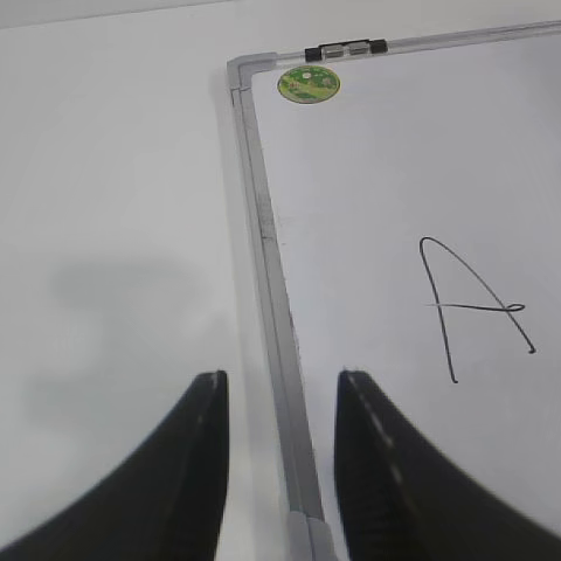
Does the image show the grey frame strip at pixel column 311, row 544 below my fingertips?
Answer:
yes
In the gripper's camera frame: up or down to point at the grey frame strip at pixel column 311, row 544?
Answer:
down
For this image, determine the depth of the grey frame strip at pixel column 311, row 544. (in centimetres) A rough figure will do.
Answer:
30 centimetres
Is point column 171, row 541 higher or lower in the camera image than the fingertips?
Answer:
lower
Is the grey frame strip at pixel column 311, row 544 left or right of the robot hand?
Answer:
right
